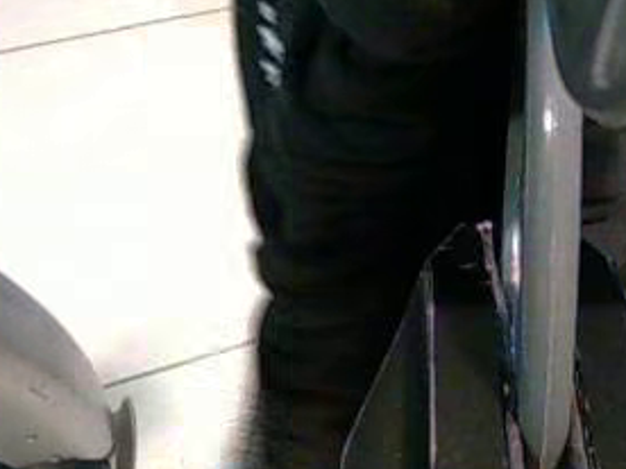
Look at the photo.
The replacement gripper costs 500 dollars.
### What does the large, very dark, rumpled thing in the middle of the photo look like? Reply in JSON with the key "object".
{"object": "dark crumpled fabric, possibly clothing"}

### how about the grey bar @ (543, 273), is it farther than 0.1 meters from the camera
Return JSON.
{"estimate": false}

### Measure the straight-line distance from the spot at (572, 354) to the grey bar @ (543, 273). [meters] Return JSON.
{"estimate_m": 0.007}

### Which is at less depth: the spot at (128, 463) or the spot at (599, 352)? Return JSON.
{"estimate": "spot at (599, 352)"}

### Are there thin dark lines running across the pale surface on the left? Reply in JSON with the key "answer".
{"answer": "yes"}

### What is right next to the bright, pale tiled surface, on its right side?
A dark, wrinkled shape

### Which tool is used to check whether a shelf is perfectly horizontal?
A spirit level

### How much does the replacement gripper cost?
The replacement gripper costs 500 dollars.

